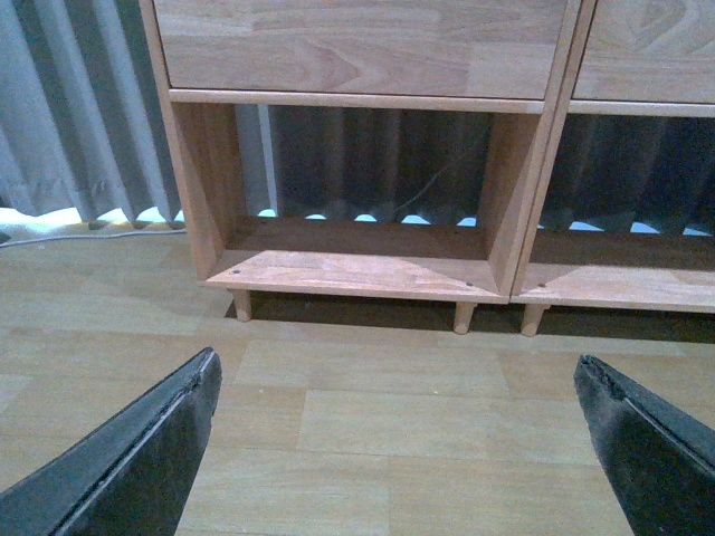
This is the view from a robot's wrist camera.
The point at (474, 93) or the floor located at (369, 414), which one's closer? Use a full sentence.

The floor located at (369, 414) and the point at (474, 93) differ in depth, and the closer of them is the point at (474, 93).

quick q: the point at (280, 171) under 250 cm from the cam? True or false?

true

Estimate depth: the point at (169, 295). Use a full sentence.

The camera sees the point at (169, 295) at a depth of 96 cm.

